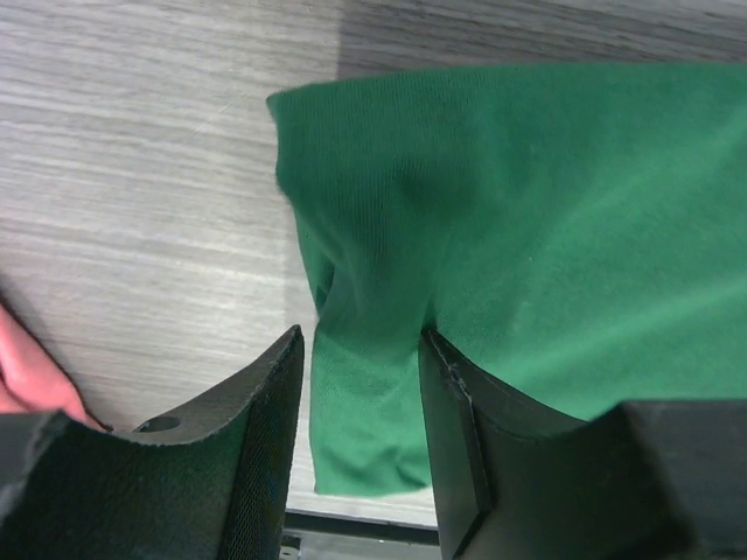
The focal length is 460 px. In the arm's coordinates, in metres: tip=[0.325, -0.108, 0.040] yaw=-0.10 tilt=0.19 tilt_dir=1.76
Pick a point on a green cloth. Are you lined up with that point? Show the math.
Green cloth: pixel (549, 212)
Going straight down, the gripper lands at: (364, 331)
Offset right in the picture ≈ 0.053 m
Offset up in the picture ≈ 0.040 m
Picture right, in the arm's axes = (cos(yaw), sin(yaw)) = (cos(-0.10), sin(-0.10)) = (0.995, -0.100)
Picture up, in the arm's axes = (-sin(yaw), cos(yaw)) = (0.100, 0.995)
Move = offset right * picture right + offset up * picture up = 0.053 * (0.995, -0.100) + 0.040 * (0.100, 0.995) = (0.057, 0.035) m
Target = tip + move = (0.325, -0.108) + (0.057, 0.035) = (0.382, -0.073) m
Distance to move = sqrt(0.057^2 + 0.035^2) = 0.067 m
Lined up (within 0.02 m)? 0.067 >= 0.02, so no
